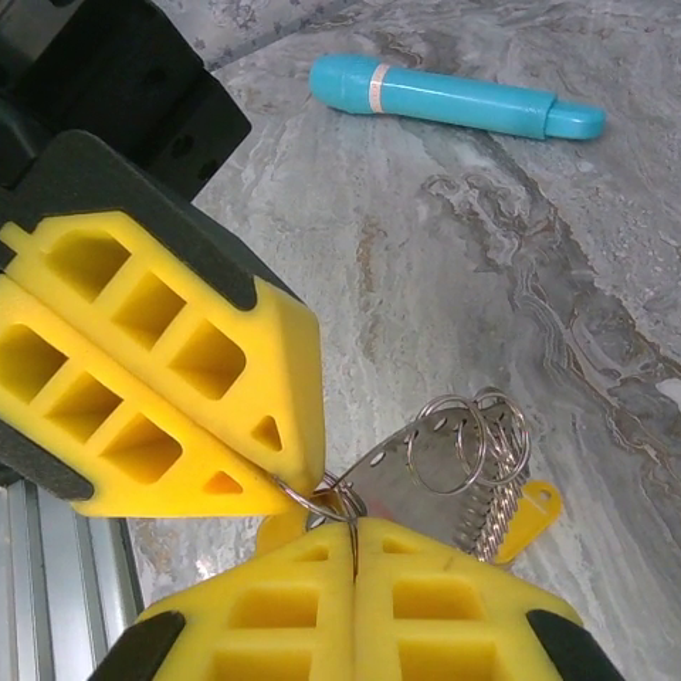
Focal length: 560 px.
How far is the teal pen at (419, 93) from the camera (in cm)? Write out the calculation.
Physical size ≈ 23.3 cm
Edges: (310, 77), (604, 122)
Apparent size = sqrt((604 - 310)^2 + (122 - 77)^2) = 297 px
Distance from the camera = focal length * physical size / apparent size = 560 * 23.3 / 297 = 43.9 cm
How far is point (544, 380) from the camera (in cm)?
30.0
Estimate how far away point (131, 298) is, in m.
0.089
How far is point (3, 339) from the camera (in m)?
0.088
